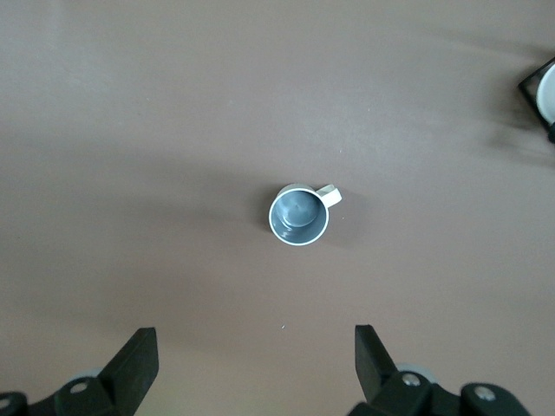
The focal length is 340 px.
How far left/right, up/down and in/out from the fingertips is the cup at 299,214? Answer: right by 4.7 cm; up by 0.7 cm; forward by 38.7 cm
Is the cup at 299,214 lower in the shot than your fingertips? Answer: no
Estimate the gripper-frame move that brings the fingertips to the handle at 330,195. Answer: right by 8.6 cm; up by 4.3 cm; forward by 31.5 cm
